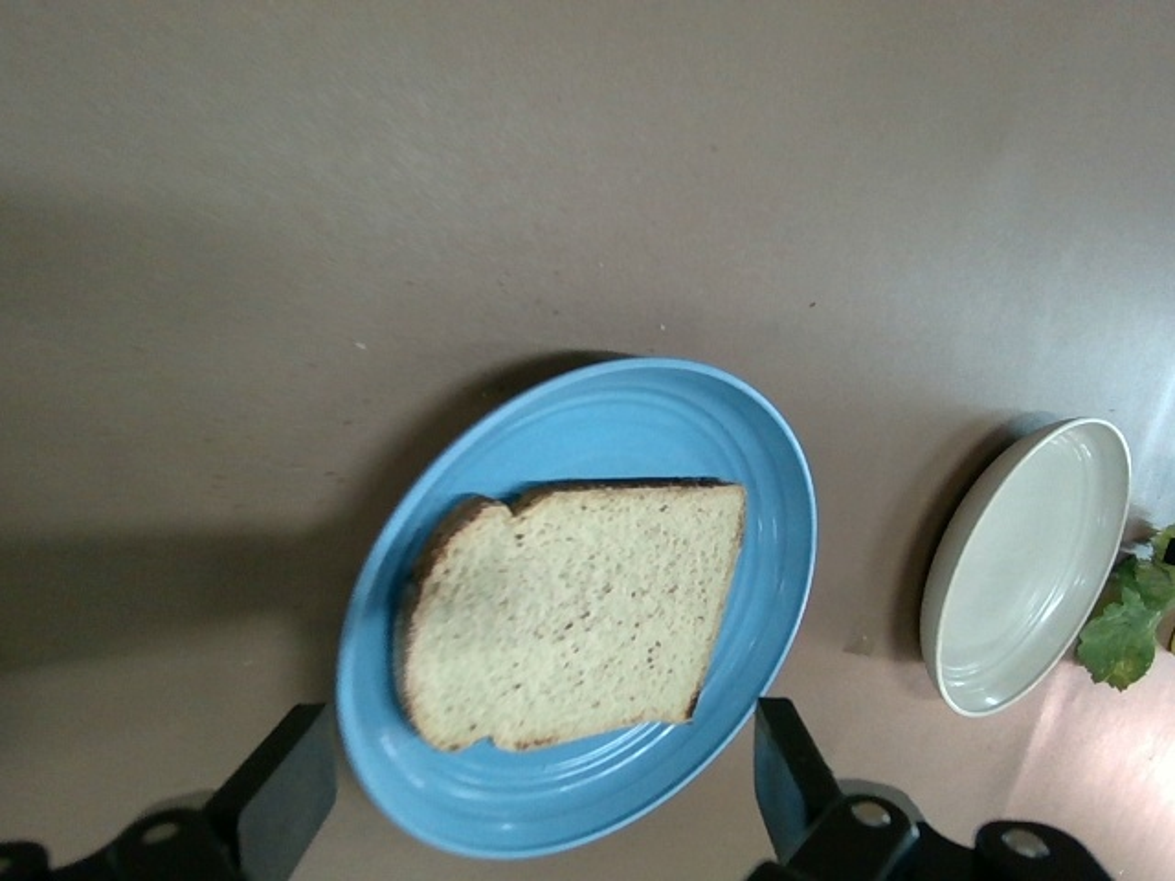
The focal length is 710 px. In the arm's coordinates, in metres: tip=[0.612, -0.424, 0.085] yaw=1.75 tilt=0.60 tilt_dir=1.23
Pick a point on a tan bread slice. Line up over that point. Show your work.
Tan bread slice: at (560, 619)
Spot straight below the gripper: (436, 572)
Error right in the picture ≈ 0.043 m
Error up in the picture ≈ -0.032 m
Picture right, in the arm's axes = (cos(yaw), sin(yaw)) = (cos(1.75), sin(1.75)) = (-0.178, 0.984)
Picture up, in the arm's axes = (-sin(yaw), cos(yaw)) = (-0.984, -0.178)
Move = error right · picture right + error up · picture up = 0.043 · (-0.178, 0.984) + (-0.032) · (-0.984, -0.178) = (0.024, 0.048) m
New position = tip + move = (0.612, -0.424) + (0.024, 0.048) = (0.636, -0.376) m
Length of the move = √(0.024² + 0.048²) = 0.054 m
Lined up before the move (within 0.02 m)? 0.054 ≥ 0.02, so no
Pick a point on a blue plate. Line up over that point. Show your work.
Blue plate: at (637, 417)
Spot straight below the gripper: (436, 572)
Error right in the picture ≈ 0.083 m
Error up in the picture ≈ 0.034 m
Picture right, in the arm's axes = (cos(yaw), sin(yaw)) = (cos(1.75), sin(1.75)) = (-0.178, 0.984)
Picture up, in the arm's axes = (-sin(yaw), cos(yaw)) = (-0.984, -0.178)
Move = error right · picture right + error up · picture up = 0.083 · (-0.178, 0.984) + 0.034 · (-0.984, -0.178) = (-0.048, 0.076) m
New position = tip + move = (0.612, -0.424) + (-0.048, 0.076) = (0.564, -0.348) m
Length of the move = √((-0.048)² + 0.076²) = 0.090 m
Lined up before the move (within 0.02 m)? 0.090 ≥ 0.02, so no
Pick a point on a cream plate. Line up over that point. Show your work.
Cream plate: at (1025, 555)
Spot straight below the gripper: (436, 572)
Error right in the picture ≈ 0.393 m
Error up in the picture ≈ -0.122 m, ignoring height (the point only appears above the landing spot because of the viewpoint)
Picture right, in the arm's axes = (cos(yaw), sin(yaw)) = (cos(1.75), sin(1.75)) = (-0.178, 0.984)
Picture up, in the arm's axes = (-sin(yaw), cos(yaw)) = (-0.984, -0.178)
Move = error right · picture right + error up · picture up = 0.393 · (-0.178, 0.984) + (-0.122) · (-0.984, -0.178) = (0.050, 0.408) m
New position = tip + move = (0.612, -0.424) + (0.050, 0.408) = (0.662, -0.016) m
Length of the move = √(0.050² + 0.408²) = 0.411 m
Lined up before the move (within 0.02 m)? 0.411 ≥ 0.02, so no
